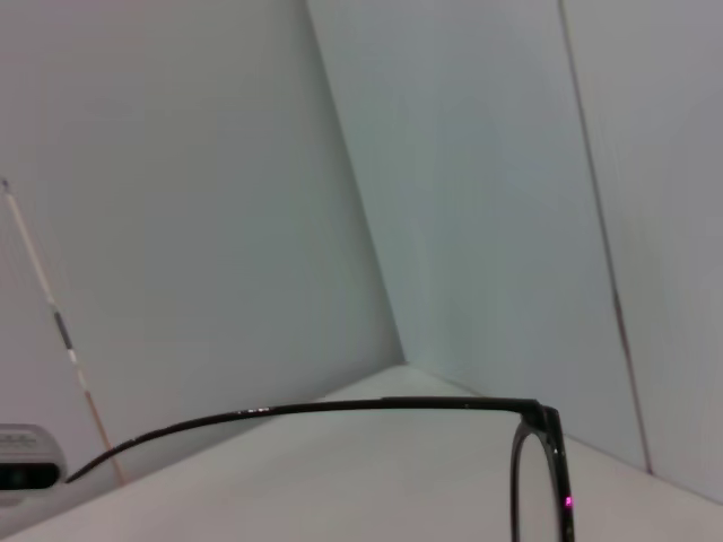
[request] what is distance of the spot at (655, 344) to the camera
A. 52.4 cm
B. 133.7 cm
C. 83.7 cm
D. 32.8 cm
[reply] A. 52.4 cm
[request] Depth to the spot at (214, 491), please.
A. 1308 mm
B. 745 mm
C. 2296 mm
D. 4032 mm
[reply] B. 745 mm
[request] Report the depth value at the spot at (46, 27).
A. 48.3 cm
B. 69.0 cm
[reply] B. 69.0 cm
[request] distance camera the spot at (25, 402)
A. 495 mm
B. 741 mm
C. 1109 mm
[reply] B. 741 mm
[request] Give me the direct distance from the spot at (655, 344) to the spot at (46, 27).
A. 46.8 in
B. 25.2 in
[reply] B. 25.2 in
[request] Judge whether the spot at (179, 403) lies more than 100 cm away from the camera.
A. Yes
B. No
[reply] B. No
